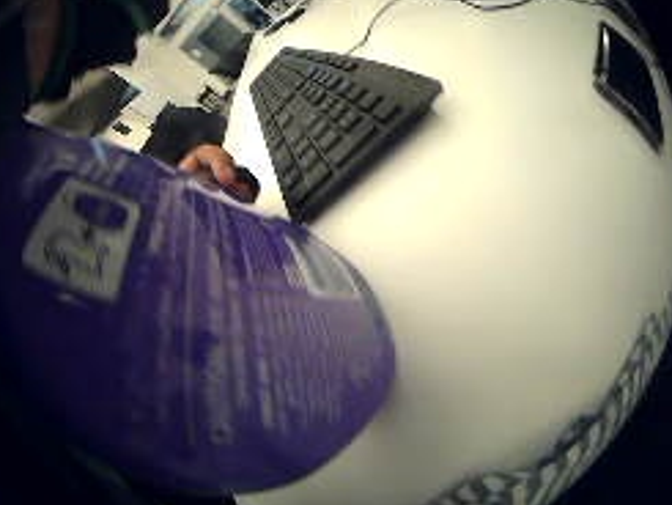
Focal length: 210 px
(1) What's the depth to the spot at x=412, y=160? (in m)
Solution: Measured from the camera, the spot at x=412, y=160 is 0.119 m away.
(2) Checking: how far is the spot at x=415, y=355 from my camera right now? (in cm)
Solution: The distance between the lens and the spot at x=415, y=355 is 9.6 cm.
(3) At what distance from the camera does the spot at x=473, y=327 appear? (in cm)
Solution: The distance from the camera to the spot at x=473, y=327 is 8.4 cm.
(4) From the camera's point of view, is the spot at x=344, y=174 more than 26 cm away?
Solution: Nope.
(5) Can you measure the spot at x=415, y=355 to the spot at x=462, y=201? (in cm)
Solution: The spot at x=415, y=355 and the spot at x=462, y=201 are 8.1 cm apart.
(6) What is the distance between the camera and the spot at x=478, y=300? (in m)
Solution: The spot at x=478, y=300 is at a depth of 0.086 m.
